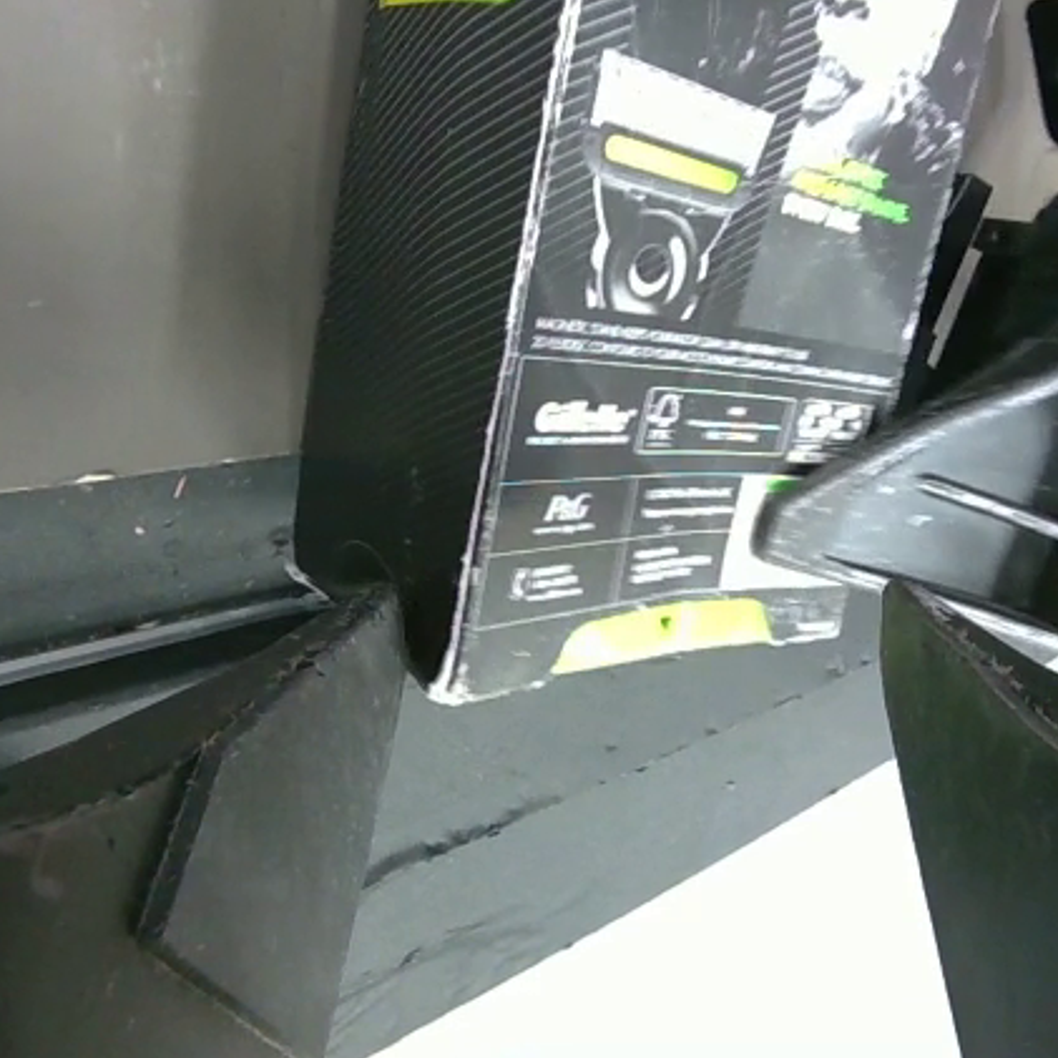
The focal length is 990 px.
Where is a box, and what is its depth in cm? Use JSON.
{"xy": [662, 104], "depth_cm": 13.7}
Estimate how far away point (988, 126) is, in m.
0.288
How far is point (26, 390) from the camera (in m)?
0.144
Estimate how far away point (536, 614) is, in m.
0.151
